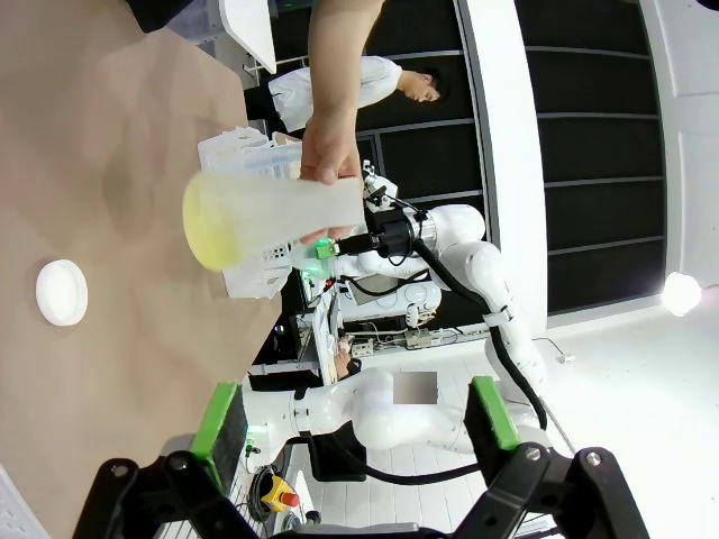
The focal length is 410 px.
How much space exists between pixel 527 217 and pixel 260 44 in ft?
12.925

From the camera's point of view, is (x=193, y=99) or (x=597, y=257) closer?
(x=193, y=99)

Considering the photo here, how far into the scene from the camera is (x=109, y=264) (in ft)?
1.142

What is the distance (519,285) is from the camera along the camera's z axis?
15.140 feet

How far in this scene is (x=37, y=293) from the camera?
241 mm

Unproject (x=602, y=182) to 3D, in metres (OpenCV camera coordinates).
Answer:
(3.032, -1.167, 4.319)

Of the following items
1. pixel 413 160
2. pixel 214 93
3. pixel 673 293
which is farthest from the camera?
pixel 413 160

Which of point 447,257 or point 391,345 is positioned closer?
point 447,257

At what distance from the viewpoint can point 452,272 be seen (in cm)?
72.6

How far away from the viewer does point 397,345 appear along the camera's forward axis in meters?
5.187

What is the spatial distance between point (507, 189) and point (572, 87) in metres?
1.537

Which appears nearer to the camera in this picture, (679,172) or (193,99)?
(193,99)

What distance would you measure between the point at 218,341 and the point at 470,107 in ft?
14.071

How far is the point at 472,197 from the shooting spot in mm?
4499

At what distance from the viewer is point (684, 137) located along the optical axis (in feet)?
12.431

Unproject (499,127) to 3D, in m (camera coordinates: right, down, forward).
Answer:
(1.516, -1.603, 3.991)

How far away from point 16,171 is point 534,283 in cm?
500.1

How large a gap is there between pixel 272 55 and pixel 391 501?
3.113 meters

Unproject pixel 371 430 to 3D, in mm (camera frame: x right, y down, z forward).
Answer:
(27, 323, 811)

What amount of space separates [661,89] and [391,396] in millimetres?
5739

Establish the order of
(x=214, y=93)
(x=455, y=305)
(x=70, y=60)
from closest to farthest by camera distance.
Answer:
(x=70, y=60)
(x=214, y=93)
(x=455, y=305)

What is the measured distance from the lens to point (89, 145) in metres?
0.320

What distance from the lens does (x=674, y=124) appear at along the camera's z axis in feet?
12.795
